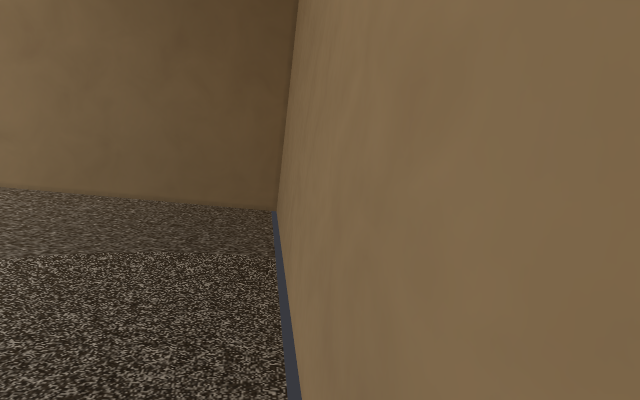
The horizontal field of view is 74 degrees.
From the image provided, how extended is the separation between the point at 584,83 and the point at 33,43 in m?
4.36

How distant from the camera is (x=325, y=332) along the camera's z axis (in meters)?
1.18

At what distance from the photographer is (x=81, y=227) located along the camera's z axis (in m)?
2.98

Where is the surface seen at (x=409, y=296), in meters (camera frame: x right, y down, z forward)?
(0.127, 0.137, 0.603)

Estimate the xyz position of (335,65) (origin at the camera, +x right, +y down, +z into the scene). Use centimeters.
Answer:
(5.2, -45.5, 143.8)

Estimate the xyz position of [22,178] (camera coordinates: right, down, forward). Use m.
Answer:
(-2.656, -0.192, 3.793)

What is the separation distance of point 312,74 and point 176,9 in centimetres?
221.3

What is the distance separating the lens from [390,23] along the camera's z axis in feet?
2.71

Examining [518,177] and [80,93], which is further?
[80,93]

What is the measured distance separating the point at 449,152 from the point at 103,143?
3941mm

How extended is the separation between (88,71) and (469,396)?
4119mm

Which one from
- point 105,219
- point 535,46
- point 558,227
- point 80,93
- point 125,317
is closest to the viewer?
point 558,227

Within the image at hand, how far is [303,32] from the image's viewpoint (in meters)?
2.92

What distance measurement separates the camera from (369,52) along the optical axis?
38.40 inches

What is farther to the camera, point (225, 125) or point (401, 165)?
point (225, 125)

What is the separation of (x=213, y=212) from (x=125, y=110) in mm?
1196

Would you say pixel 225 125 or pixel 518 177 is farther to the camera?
pixel 225 125

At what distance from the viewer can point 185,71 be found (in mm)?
3784

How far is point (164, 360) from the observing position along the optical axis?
160.3cm

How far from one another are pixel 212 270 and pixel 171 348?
2.778ft

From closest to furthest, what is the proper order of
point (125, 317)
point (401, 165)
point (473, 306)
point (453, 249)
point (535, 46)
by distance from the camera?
point (535, 46) < point (473, 306) < point (453, 249) < point (401, 165) < point (125, 317)

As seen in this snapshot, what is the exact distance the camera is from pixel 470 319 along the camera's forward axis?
1.430 ft

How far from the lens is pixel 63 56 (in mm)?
3631
